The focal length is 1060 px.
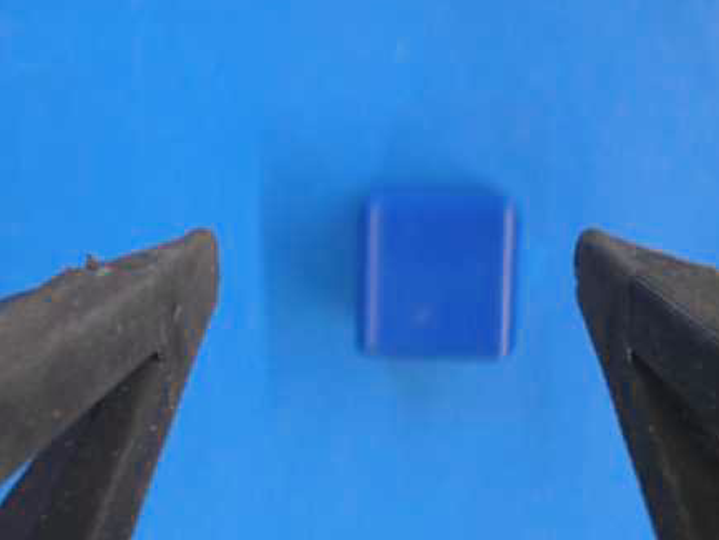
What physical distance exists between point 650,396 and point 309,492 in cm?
18.8

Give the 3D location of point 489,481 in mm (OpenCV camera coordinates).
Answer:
(38, 61, 310)

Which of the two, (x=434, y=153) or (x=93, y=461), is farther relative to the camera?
(x=434, y=153)

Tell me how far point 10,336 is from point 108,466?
2.9 centimetres

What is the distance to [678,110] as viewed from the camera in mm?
294

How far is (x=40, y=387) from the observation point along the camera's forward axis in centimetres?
10.5

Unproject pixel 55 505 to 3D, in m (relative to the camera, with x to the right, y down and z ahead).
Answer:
(-0.037, 0.029, 0.131)

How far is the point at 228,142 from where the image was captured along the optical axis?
0.298 meters

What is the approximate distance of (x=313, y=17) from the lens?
29.3cm

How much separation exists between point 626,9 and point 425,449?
5.42 inches

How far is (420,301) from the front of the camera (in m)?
0.266

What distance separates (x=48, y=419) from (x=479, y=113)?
0.207 meters

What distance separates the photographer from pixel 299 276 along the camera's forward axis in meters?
0.303

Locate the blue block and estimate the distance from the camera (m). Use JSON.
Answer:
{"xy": [439, 273], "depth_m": 0.265}

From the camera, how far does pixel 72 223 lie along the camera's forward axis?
0.993 feet

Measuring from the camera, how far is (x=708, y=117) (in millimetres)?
294

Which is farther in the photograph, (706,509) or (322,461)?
(322,461)
